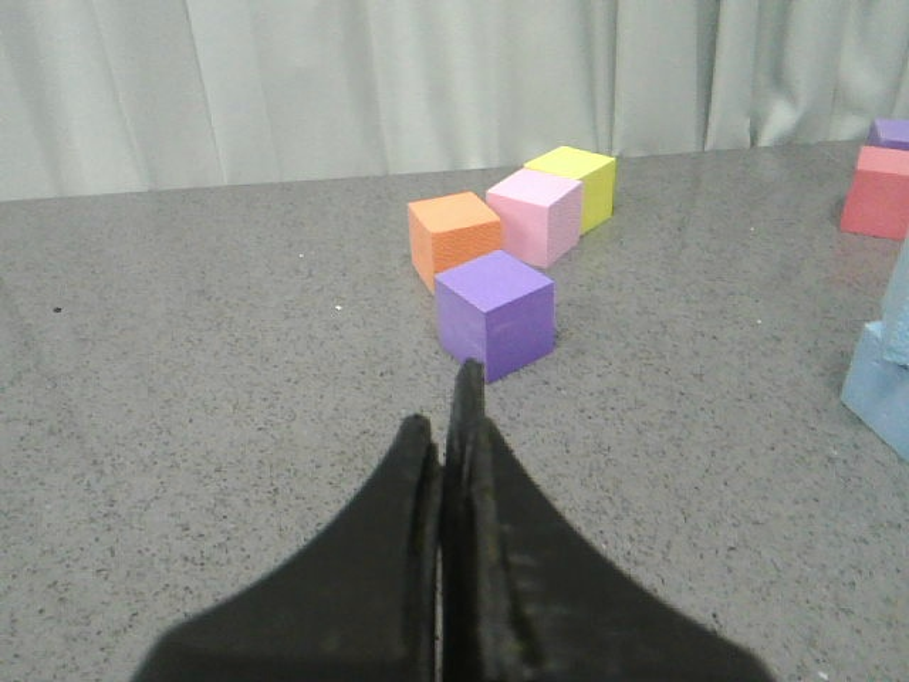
Imagine someone sliding the purple cube at (493, 301) over to the pebbled blue block at (875, 390). Right or left, in the image?
=> right
Is the width of the purple cube at (493, 301) small enough for fingers that open to 6 centimetres?
=> nope
